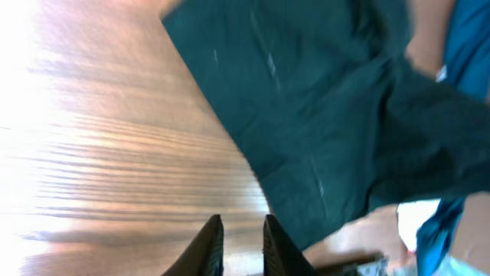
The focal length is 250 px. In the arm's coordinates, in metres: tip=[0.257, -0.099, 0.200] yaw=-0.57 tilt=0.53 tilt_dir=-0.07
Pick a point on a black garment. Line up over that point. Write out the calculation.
Black garment: pixel (360, 137)
Going straight down, the gripper lands at: (157, 131)
Error right in the picture: about 0.335 m
Error up in the picture: about -0.033 m
Picture right, in the arm's axes = (cos(yaw), sin(yaw)) = (cos(-0.57), sin(-0.57)) = (0.842, -0.540)
Picture up, in the arm's axes = (-sin(yaw), cos(yaw)) = (0.540, 0.842)
Move = error right * picture right + error up * picture up = 0.335 * (0.842, -0.540) + (-0.033) * (0.540, 0.842) = (0.264, -0.209) m
Target = tip + move = (0.257, -0.099) + (0.264, -0.209) = (0.521, -0.308) m
Distance to move = sqrt(0.264^2 + (-0.209)^2) = 0.337 m
Already lined up (within 0.02 m)? 0.337 >= 0.02, so no
